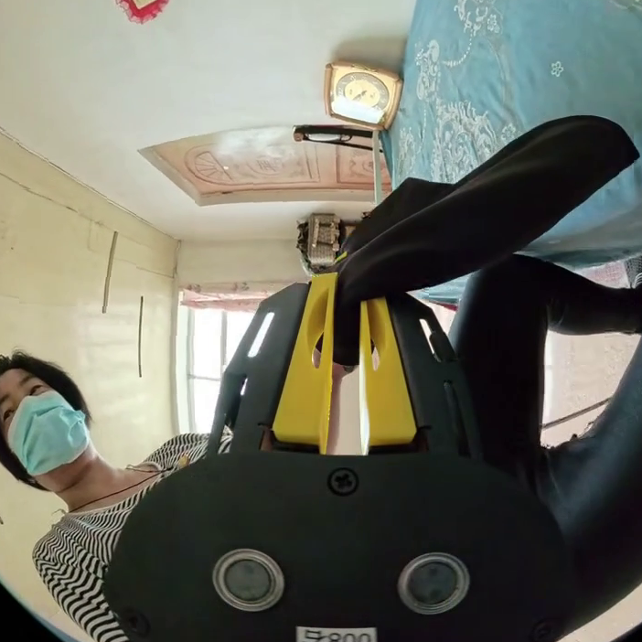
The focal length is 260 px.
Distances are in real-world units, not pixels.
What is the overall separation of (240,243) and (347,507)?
144.73 inches

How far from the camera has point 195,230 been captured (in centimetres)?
299.0

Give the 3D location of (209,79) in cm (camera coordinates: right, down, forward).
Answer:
(-56.0, -108.8, 78.4)

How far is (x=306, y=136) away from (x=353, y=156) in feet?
1.545

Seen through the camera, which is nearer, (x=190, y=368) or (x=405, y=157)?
(x=405, y=157)

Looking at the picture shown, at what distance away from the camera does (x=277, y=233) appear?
3148 mm

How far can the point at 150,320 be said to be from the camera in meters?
3.056

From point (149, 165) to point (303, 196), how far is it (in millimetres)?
1416

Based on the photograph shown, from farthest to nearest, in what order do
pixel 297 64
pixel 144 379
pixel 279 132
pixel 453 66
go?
1. pixel 144 379
2. pixel 279 132
3. pixel 297 64
4. pixel 453 66

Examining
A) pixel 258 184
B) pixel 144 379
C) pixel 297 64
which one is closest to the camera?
pixel 297 64

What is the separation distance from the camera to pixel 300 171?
6.250 ft

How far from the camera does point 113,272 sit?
231.0cm

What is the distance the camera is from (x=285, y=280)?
334.1 centimetres

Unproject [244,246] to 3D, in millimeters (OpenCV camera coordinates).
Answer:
(-1074, -1004, 3362)

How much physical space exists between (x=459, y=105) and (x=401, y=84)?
24.29 inches

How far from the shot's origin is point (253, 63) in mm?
729

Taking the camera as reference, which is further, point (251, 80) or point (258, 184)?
point (258, 184)

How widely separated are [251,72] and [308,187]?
55.39 inches

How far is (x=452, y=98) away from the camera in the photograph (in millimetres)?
427

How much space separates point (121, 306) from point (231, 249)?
1650 mm

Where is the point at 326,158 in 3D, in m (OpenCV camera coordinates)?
(0.026, -1.227, 1.693)

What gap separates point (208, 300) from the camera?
3426 mm
